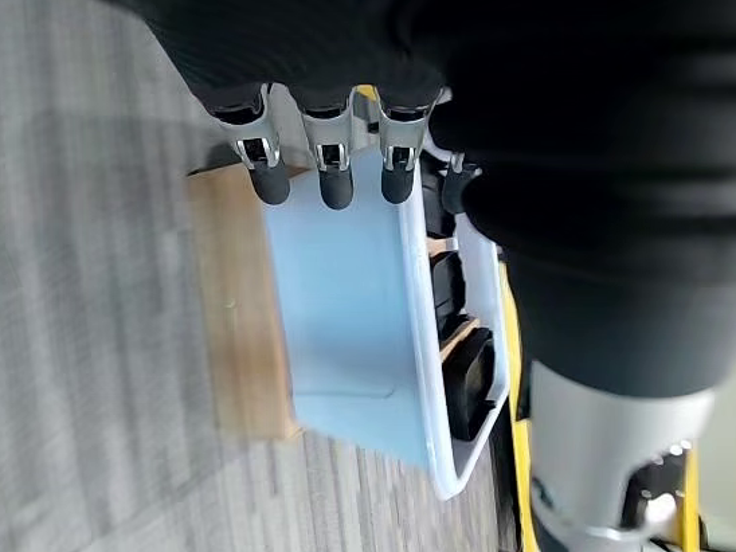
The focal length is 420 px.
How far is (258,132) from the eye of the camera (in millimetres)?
135

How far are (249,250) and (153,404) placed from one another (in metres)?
0.234

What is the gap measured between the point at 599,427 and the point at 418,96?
0.093 meters

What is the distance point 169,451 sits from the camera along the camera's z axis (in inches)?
21.61

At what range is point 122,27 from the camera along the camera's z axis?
0.489 metres

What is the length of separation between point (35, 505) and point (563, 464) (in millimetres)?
558

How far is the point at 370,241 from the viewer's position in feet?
1.424

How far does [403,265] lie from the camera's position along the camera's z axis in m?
0.421

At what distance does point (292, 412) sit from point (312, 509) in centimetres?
36.2

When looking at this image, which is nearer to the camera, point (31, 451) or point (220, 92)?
point (220, 92)

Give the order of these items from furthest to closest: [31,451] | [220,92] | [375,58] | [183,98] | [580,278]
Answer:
[183,98]
[31,451]
[220,92]
[375,58]
[580,278]

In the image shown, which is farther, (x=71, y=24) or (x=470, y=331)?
(x=470, y=331)

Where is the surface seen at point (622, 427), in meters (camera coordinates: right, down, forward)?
(0.040, 0.024, 0.067)

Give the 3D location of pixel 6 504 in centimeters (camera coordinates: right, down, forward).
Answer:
(-36.1, 22.8, 40.3)

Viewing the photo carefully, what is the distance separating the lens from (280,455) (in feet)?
2.369

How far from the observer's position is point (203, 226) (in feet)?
1.853

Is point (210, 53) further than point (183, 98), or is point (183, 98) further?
point (183, 98)

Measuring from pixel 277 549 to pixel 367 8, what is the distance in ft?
2.772

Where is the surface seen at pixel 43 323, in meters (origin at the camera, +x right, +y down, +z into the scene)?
(-0.339, 0.049, 0.432)

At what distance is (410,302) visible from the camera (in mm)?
424

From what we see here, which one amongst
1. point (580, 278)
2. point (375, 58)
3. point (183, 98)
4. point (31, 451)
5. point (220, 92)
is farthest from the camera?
point (183, 98)

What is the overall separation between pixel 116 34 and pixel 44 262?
27.0 centimetres

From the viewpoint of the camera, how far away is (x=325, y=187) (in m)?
0.184
